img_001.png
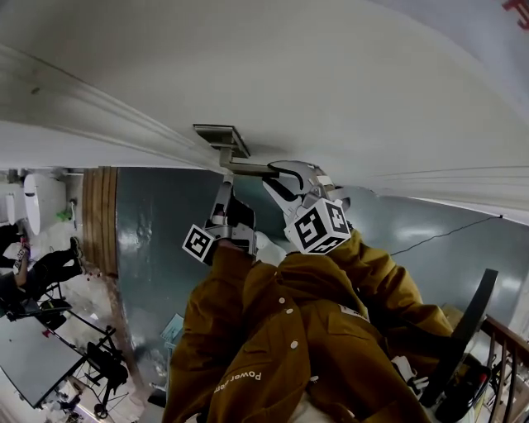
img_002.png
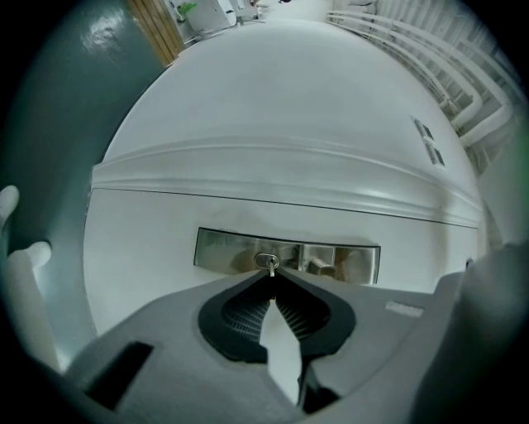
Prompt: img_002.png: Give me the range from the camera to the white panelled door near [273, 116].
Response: Maybe 8.9in.

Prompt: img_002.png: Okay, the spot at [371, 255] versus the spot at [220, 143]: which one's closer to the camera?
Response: That would be the spot at [371, 255].

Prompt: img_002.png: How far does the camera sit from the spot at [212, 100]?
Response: It's about 10.0in away.

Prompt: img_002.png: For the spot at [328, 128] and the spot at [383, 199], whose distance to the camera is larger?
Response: That's the spot at [328, 128].

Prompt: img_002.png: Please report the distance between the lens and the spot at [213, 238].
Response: Approximately 7.4in.

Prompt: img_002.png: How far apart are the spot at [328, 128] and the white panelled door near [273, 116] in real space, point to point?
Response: The distance is about 4.6in.

